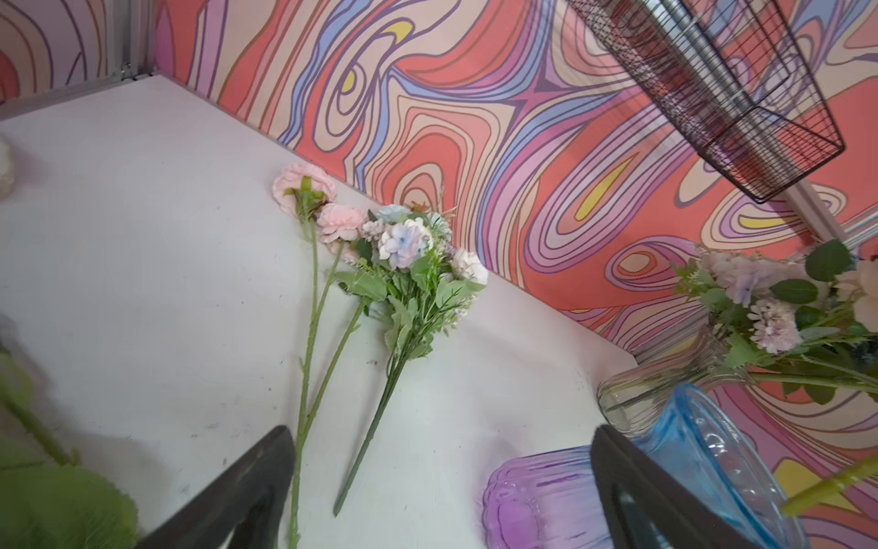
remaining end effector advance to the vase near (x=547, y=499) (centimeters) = 10.1
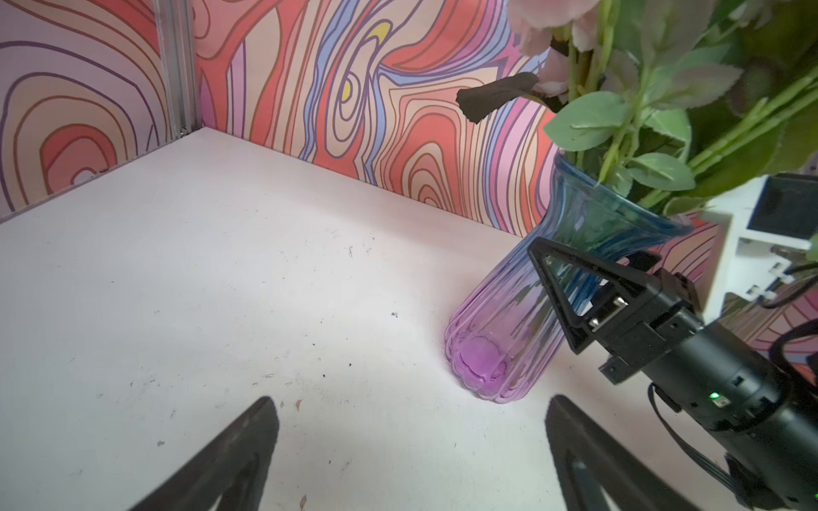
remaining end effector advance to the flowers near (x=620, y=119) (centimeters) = 12.7
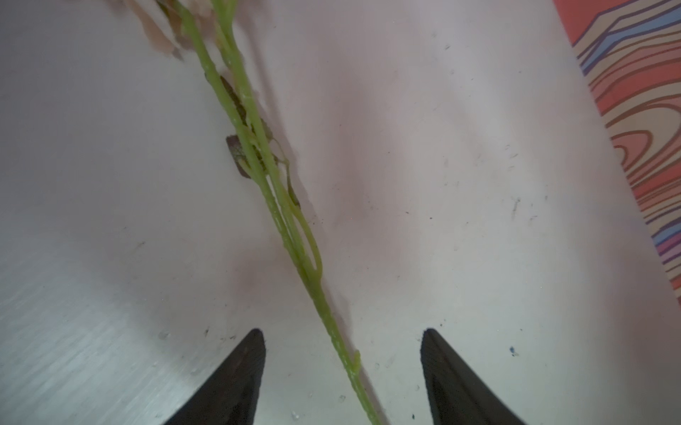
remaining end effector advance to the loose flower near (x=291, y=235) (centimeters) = 4.1
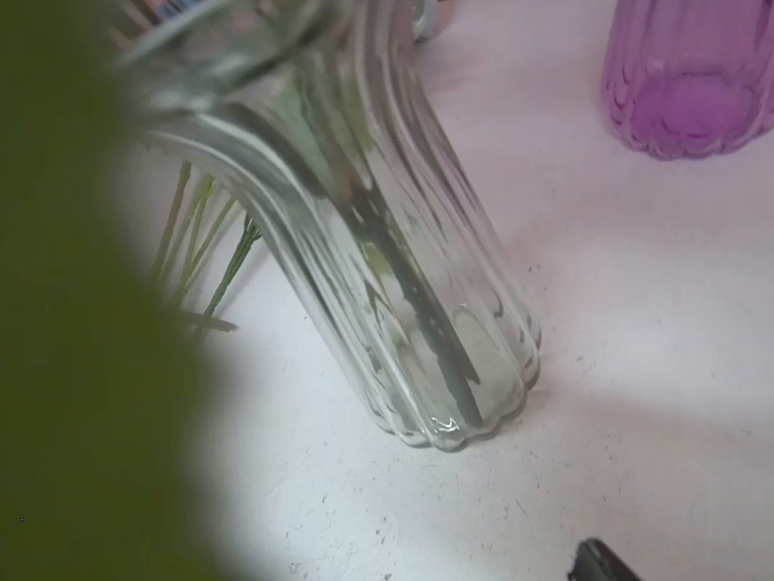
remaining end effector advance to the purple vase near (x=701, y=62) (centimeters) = 19.0
